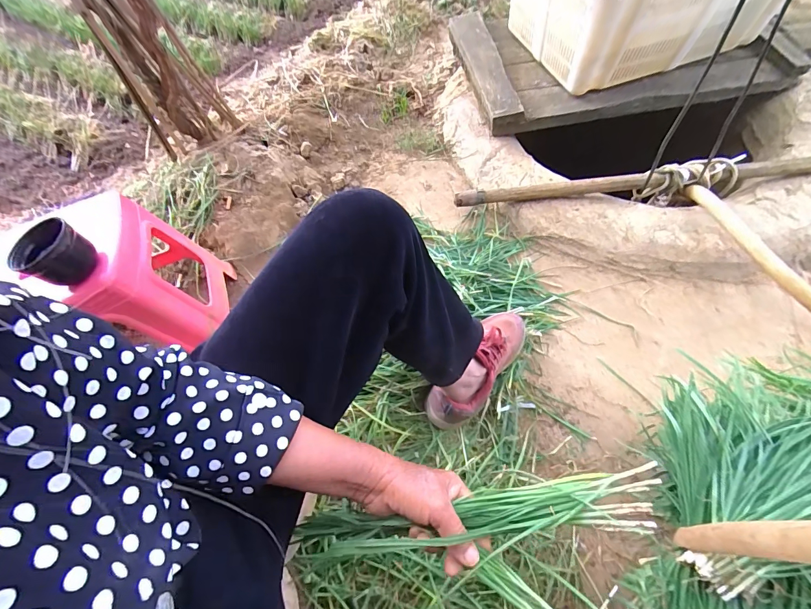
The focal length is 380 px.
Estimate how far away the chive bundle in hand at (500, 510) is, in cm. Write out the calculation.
Opposite edges: (297, 540), (657, 485)
Real size ≈ 34.5 cm
Size in the image = √((657 - 297)² + (540 - 485)²) = 364 px
Distance = focal length × real size / size in the image = 380 × 34.5 / 364 = 36.0 cm
